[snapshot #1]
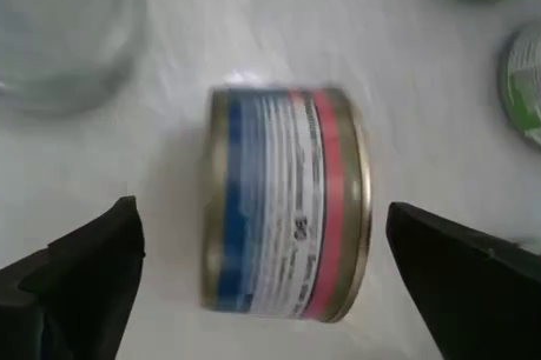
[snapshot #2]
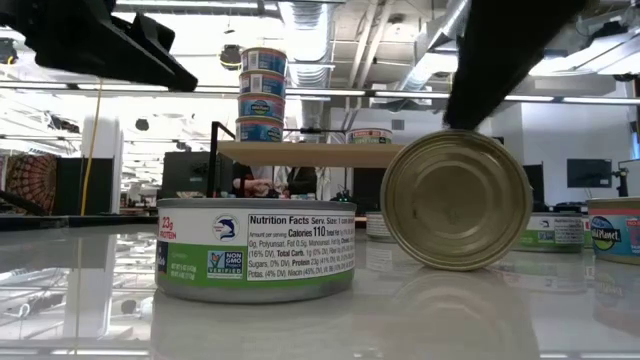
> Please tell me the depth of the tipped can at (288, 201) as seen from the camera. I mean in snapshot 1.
11.1 centimeters
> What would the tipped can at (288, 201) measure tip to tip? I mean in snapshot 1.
7.5 centimeters
